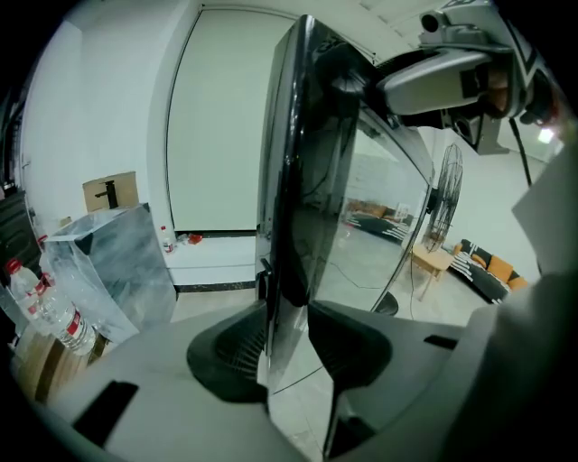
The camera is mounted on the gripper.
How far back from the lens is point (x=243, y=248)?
About 1123 mm
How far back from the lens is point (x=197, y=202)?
About 930 mm
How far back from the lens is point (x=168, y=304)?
About 758 mm
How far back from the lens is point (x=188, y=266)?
About 912 mm
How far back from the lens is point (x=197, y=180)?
About 863 mm
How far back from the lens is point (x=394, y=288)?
About 1328 mm
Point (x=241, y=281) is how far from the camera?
About 1126 mm
